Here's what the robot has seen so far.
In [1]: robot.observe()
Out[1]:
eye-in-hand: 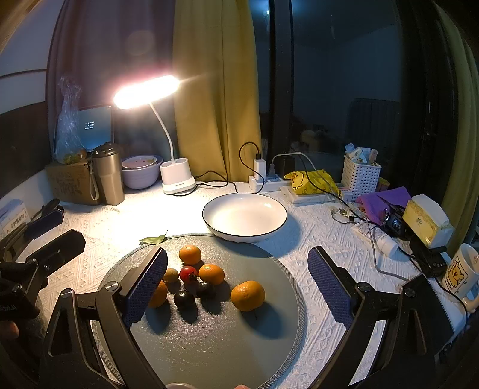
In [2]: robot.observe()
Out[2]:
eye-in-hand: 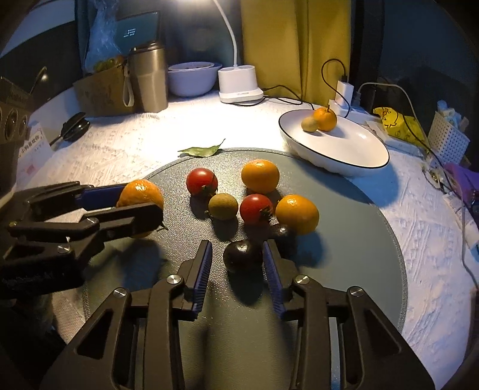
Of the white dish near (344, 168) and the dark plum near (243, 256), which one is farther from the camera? white dish
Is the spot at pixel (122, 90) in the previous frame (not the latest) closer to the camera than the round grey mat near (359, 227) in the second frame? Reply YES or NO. NO
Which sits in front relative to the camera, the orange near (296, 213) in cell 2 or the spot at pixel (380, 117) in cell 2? orange near (296, 213) in cell 2
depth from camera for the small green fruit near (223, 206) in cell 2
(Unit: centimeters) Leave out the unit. 15.1
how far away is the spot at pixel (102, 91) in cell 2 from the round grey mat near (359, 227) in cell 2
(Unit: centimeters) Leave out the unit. 55.8
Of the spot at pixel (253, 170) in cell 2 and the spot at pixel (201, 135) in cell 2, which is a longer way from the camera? spot at pixel (201, 135) in cell 2
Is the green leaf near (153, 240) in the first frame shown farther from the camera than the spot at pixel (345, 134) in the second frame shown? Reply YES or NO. YES
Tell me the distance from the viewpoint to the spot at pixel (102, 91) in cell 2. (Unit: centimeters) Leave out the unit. 30.8
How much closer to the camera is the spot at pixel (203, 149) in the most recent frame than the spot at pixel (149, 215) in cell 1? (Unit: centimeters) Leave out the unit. 17.1
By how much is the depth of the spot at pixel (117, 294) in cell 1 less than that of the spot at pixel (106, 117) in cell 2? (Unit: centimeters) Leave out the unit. 30.8
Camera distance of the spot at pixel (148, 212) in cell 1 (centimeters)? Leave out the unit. 41.8
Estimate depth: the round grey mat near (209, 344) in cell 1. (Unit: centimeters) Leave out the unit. 16.3
